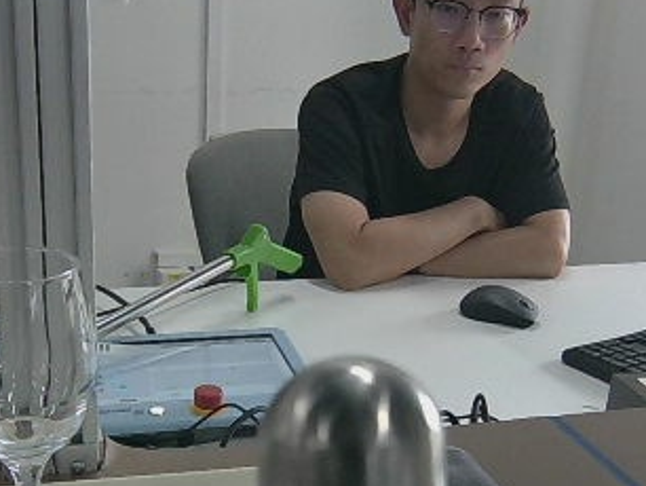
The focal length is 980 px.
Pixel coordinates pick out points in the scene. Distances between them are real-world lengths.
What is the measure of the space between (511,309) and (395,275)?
0.685 ft

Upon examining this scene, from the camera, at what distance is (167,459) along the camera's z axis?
68.6 cm

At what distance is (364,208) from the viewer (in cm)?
148.6

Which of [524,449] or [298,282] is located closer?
[524,449]

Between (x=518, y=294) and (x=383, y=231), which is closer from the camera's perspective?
(x=518, y=294)

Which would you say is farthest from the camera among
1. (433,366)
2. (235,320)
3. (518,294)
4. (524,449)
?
(518,294)

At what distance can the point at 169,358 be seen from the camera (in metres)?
1.072

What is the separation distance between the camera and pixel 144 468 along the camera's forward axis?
67.1cm

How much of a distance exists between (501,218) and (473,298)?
262mm

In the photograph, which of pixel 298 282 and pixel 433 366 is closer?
pixel 433 366

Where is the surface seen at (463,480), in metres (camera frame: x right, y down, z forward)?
(0.095, 0.160, 0.654)

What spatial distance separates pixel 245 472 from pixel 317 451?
570 mm

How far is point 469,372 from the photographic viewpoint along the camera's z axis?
1.151 m

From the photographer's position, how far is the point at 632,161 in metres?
2.463

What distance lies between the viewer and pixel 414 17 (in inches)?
59.03

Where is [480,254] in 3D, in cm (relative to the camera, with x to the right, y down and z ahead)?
(24.0, 1.9, 152.0)

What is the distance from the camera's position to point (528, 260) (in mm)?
1524

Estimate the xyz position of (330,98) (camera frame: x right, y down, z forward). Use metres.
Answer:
(0.011, -0.223, 1.560)

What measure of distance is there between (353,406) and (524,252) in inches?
57.07

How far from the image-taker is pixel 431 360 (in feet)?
3.873

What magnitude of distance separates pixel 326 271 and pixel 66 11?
36.02 inches

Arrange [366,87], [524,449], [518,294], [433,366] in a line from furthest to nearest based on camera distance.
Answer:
1. [366,87]
2. [518,294]
3. [433,366]
4. [524,449]

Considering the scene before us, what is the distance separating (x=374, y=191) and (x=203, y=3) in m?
1.211
